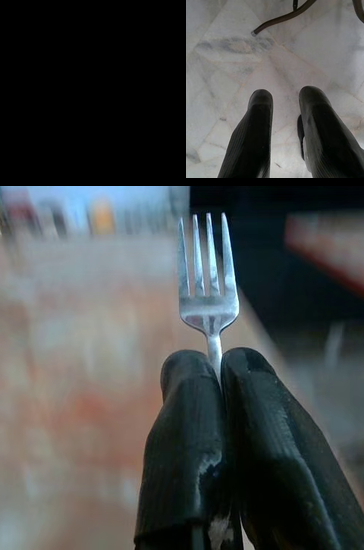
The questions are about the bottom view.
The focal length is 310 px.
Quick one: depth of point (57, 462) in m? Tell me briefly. 0.201 metres from the camera.
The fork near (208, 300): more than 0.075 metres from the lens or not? Yes.
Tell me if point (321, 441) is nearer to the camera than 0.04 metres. No.
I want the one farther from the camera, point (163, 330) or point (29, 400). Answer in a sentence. Point (163, 330) is further away.
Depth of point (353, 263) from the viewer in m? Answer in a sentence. It's 0.536 metres away.
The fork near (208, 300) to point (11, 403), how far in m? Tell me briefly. roughly 0.204 metres
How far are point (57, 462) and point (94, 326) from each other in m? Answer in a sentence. My estimate is 0.188 metres.
